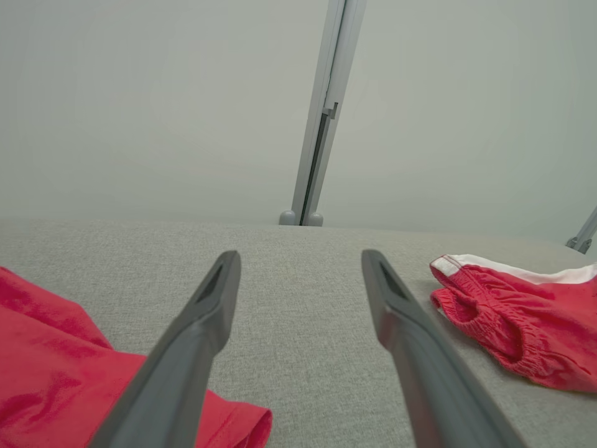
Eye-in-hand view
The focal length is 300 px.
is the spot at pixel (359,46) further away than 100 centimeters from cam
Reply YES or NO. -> NO.
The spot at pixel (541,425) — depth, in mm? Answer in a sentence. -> The distance between the lens and the spot at pixel (541,425) is 199 millimeters.
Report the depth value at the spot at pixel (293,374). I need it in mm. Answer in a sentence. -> The camera sees the spot at pixel (293,374) at a depth of 206 millimeters.
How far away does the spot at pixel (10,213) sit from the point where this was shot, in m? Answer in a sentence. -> The spot at pixel (10,213) lies at roughly 0.629 meters from the camera.
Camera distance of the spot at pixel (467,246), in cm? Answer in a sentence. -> The distance from the camera to the spot at pixel (467,246) is 47.1 centimeters.
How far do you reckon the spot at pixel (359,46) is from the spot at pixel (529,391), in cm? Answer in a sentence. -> A string stretched from the spot at pixel (359,46) to the spot at pixel (529,391) would measure 63.7 centimeters.
